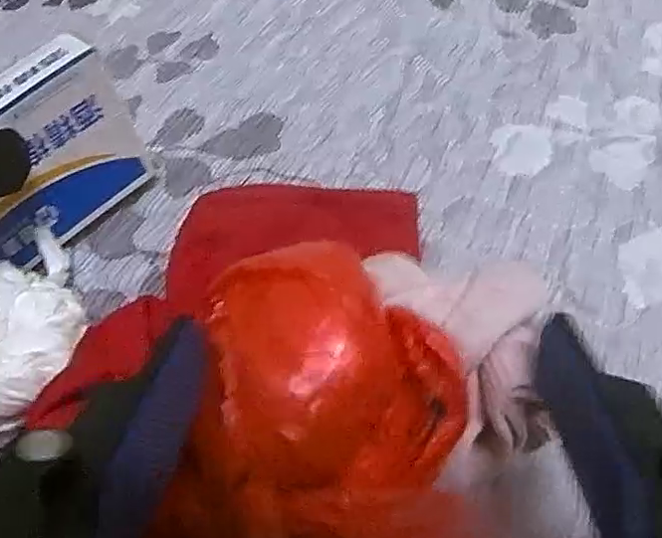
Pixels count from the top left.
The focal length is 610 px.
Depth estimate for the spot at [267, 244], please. 17.8 cm.
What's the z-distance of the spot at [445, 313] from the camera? 13.0 cm.
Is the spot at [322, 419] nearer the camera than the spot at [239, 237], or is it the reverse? The spot at [322, 419].
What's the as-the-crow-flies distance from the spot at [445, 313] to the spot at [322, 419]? 3.9 cm.
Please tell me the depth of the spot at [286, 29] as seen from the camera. 26.5 cm.
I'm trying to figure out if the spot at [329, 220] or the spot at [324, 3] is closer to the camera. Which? The spot at [329, 220].
